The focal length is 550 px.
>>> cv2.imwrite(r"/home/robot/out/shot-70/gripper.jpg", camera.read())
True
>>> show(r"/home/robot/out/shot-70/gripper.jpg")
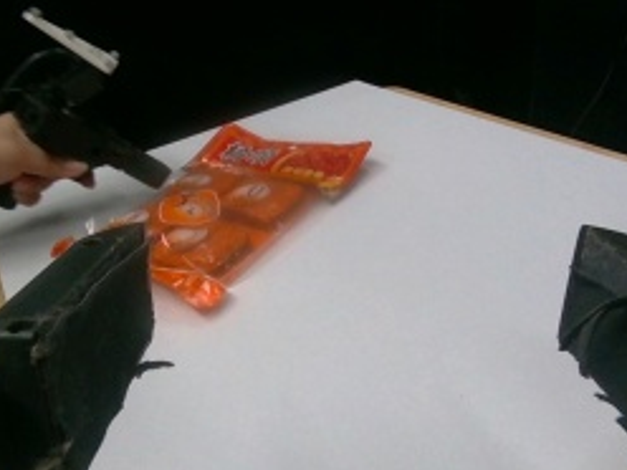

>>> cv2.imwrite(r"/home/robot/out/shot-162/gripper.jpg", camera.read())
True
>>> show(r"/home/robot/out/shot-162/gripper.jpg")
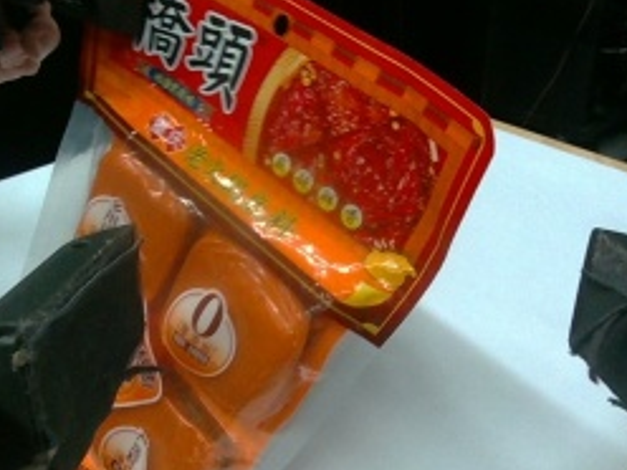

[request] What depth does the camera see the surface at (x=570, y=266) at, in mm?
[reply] 380mm
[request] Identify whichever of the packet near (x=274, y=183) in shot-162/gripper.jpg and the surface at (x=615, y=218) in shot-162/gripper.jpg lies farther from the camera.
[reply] the surface at (x=615, y=218) in shot-162/gripper.jpg
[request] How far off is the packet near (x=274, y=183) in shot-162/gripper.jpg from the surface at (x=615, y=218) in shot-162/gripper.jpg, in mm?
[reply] 321mm
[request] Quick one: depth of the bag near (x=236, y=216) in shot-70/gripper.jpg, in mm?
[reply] 475mm
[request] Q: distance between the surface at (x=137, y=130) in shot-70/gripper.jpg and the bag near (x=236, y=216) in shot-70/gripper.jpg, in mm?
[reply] 921mm
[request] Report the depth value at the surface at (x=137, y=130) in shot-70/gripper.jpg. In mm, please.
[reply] 1294mm
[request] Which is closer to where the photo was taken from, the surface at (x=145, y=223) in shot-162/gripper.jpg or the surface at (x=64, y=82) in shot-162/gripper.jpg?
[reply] the surface at (x=145, y=223) in shot-162/gripper.jpg
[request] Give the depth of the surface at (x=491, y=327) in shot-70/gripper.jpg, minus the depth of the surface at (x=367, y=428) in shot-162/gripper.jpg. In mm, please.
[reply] 47mm
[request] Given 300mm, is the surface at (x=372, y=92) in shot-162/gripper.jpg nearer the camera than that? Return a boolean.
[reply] true
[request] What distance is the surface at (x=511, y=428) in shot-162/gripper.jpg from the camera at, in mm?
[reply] 283mm
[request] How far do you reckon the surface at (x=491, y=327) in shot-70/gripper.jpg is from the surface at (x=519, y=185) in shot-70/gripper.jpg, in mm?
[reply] 182mm
